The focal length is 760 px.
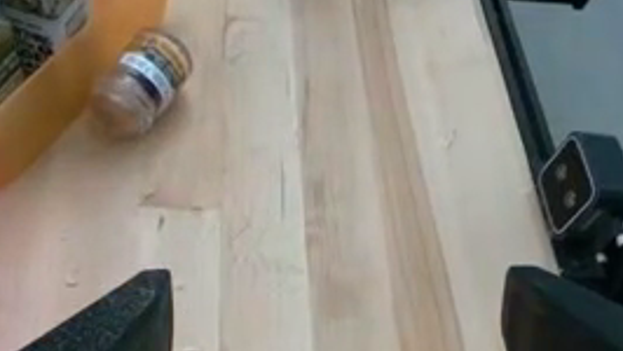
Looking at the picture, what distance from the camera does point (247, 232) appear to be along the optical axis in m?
0.411

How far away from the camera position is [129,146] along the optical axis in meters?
0.434

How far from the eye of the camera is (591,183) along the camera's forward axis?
400 millimetres

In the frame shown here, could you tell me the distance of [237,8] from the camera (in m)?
0.517

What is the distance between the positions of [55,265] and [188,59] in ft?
0.465

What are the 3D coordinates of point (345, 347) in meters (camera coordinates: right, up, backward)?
(0.016, -0.086, -0.380)

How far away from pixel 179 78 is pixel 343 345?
0.176 meters

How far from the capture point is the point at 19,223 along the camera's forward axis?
392 millimetres

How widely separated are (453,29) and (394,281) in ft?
0.701

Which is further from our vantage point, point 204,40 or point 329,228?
point 204,40

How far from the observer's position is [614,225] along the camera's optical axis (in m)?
0.400

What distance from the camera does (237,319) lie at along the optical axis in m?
0.379

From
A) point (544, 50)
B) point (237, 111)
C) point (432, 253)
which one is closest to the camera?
point (432, 253)

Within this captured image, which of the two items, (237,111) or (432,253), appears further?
(237,111)

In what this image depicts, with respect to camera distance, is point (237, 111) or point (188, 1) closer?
point (237, 111)

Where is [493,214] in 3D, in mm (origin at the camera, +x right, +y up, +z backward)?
(104, -22, -444)

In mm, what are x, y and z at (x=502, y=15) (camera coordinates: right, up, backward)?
(137, 116, -554)

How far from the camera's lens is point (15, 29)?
38.7 cm

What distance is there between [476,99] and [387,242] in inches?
5.25

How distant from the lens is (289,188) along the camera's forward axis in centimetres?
43.2

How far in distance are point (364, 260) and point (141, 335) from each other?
33.2 centimetres

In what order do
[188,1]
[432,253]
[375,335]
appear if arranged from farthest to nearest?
[188,1] > [432,253] > [375,335]

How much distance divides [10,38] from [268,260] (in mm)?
173
